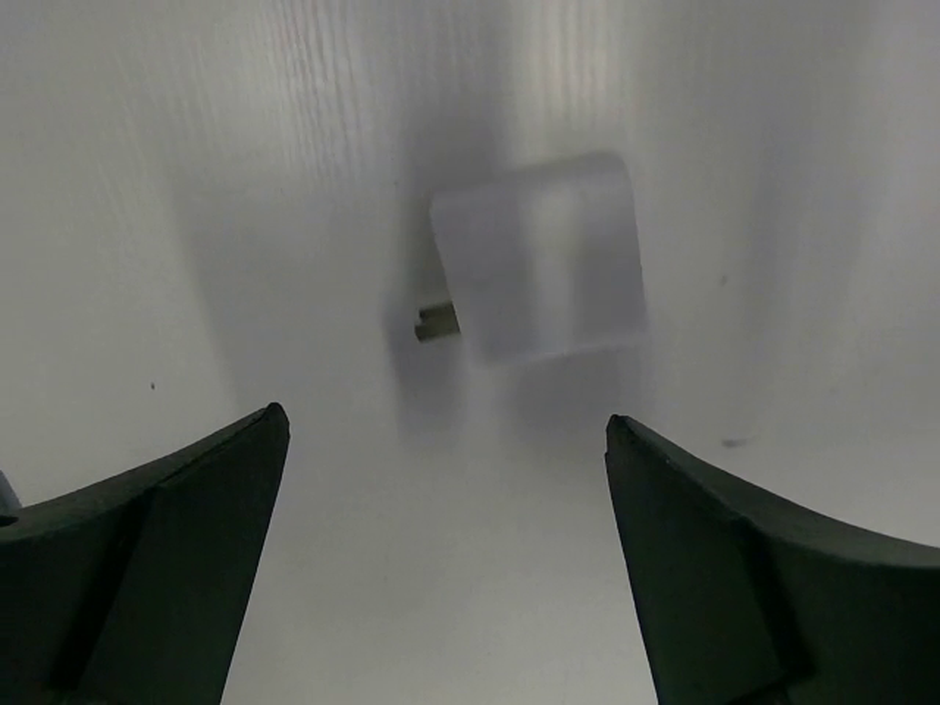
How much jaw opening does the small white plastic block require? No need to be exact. 55 mm
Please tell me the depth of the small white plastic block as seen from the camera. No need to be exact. 162 mm
